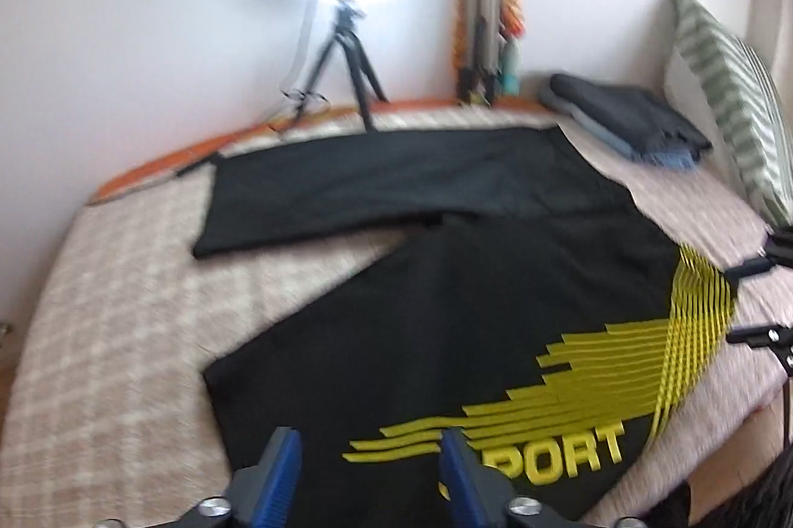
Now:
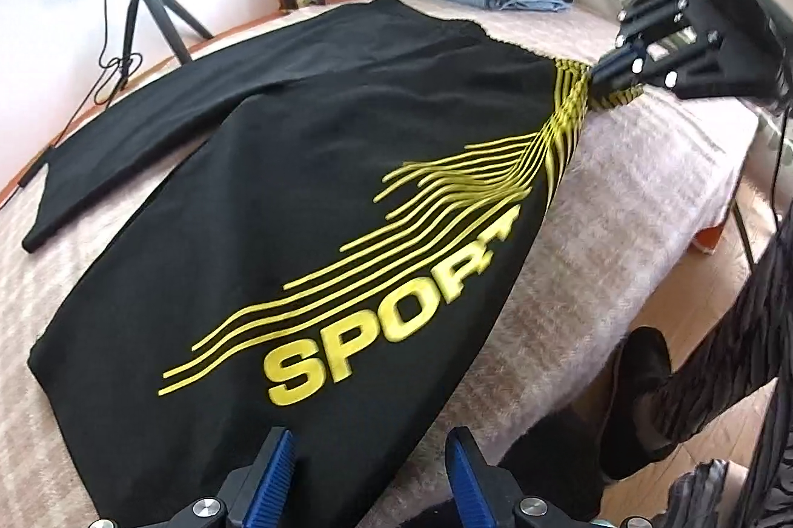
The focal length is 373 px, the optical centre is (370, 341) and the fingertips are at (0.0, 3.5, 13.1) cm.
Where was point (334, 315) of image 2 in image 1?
[493, 444]
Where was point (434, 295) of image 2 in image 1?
[561, 463]
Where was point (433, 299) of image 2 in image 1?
[560, 466]
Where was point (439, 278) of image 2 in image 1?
[566, 452]
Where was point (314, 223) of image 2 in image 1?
[488, 360]
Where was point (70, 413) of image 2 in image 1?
[242, 441]
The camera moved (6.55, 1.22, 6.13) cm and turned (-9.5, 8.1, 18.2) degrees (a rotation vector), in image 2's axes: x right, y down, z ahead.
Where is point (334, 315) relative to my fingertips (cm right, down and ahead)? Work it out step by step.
Same point in image 1: (493, 444)
Lens distortion: too large to triangulate
Estimated depth ≈ 14.4 cm
Right of the camera = (x − centre x) × depth / focal length = (334 − 370) × 14.4 / 373 = -1.4 cm
Down from the camera = (y − centre y) × depth / focal length = (315 − 341) × 14.4 / 373 = -1.0 cm
From the fingertips = (right, down, depth) − fingertips = (-1.4, -1.0, 14.4) − (0.0, 3.5, 13.1) = (-1.4, -4.5, 1.3) cm
If I closed now, would that point be between the fingertips? no
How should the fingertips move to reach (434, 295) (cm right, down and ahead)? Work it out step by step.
Same point in image 1: (561, 463)
Lens distortion: too large to triangulate
Estimated depth ≈ 13.8 cm
Right of the camera = (x − centre x) × depth / focal length = (434 − 370) × 13.8 / 373 = 2.4 cm
Down from the camera = (y − centre y) × depth / focal length = (295 − 341) × 13.8 / 373 = -1.7 cm
From the fingertips = (right, down, depth) − fingertips = (2.4, -1.7, 13.8) − (0.0, 3.5, 13.1) = (2.4, -5.2, 0.7) cm
If I closed now, would that point be between the fingertips? no
